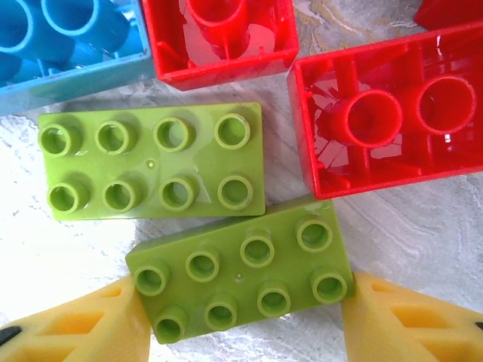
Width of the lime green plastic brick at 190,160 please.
1.2 inches
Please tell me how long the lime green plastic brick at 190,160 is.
2.5 inches
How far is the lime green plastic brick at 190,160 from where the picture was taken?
3.3 inches
